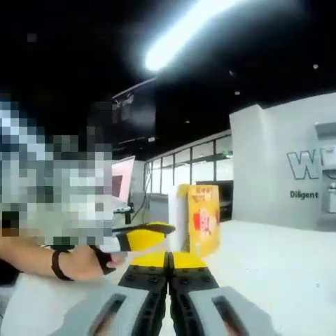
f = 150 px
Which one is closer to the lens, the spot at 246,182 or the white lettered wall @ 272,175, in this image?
white lettered wall @ 272,175
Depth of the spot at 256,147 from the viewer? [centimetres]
241.9
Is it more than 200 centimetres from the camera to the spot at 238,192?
Yes
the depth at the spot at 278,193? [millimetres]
2026
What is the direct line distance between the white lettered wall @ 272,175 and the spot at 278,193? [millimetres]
338
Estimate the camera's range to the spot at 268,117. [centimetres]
221.7
